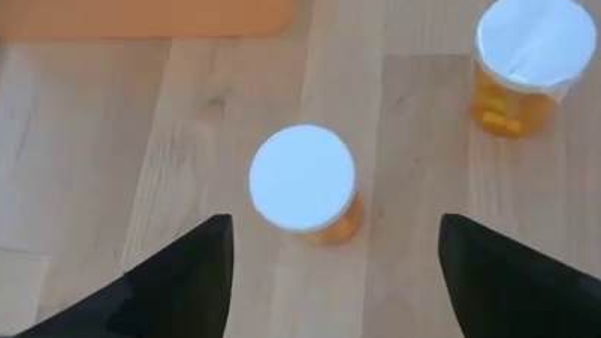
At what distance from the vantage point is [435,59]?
270 mm

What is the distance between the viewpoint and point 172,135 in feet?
0.964

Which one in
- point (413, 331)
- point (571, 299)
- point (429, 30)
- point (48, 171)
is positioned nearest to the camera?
point (571, 299)

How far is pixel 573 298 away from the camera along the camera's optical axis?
6.7 centimetres

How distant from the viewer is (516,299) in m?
0.077

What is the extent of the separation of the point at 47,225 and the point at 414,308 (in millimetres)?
221

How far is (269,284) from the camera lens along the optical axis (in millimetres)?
253

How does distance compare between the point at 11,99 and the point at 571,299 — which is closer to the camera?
the point at 571,299

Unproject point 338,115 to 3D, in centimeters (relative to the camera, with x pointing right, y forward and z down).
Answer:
(2.1, 27.3, -3.0)

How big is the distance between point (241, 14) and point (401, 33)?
9.4cm

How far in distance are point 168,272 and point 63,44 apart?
31.6 centimetres

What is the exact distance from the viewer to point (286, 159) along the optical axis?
201 millimetres

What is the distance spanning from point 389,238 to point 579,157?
10.1 centimetres

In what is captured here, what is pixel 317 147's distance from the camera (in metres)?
0.199

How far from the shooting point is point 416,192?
0.822ft

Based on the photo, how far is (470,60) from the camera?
0.868ft

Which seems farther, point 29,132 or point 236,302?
point 29,132

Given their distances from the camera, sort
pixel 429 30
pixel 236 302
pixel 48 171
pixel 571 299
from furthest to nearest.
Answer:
pixel 48 171 → pixel 429 30 → pixel 236 302 → pixel 571 299

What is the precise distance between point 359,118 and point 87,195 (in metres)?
0.171

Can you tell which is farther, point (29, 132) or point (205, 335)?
point (29, 132)

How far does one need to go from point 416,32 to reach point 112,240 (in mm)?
214

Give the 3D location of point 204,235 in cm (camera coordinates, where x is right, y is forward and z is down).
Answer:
(-1.9, 9.5, 1.3)

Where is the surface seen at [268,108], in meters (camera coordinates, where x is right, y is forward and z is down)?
(-0.019, 0.285, -0.036)
